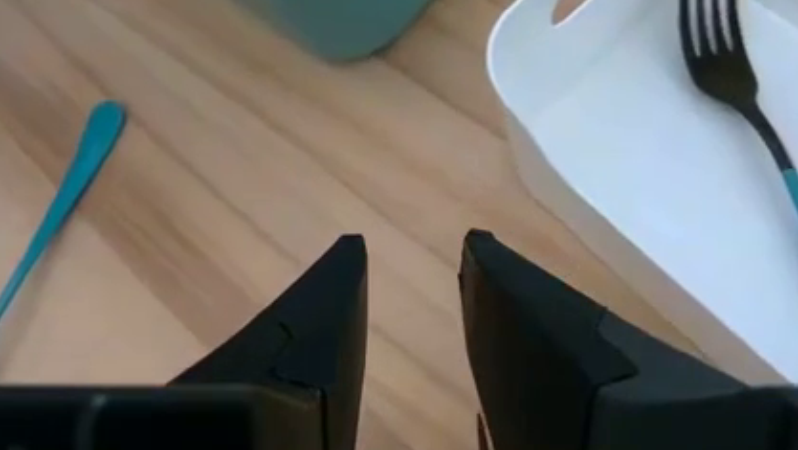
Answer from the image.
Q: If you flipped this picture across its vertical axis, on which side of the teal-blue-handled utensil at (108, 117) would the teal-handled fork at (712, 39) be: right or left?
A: Left.
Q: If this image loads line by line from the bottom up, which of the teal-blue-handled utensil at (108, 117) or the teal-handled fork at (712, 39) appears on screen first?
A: The teal-blue-handled utensil.
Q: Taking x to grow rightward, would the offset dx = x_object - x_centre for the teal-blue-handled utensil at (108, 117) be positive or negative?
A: Negative.
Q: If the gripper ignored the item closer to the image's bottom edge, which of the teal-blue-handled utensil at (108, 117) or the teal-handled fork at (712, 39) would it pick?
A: The teal-handled fork.
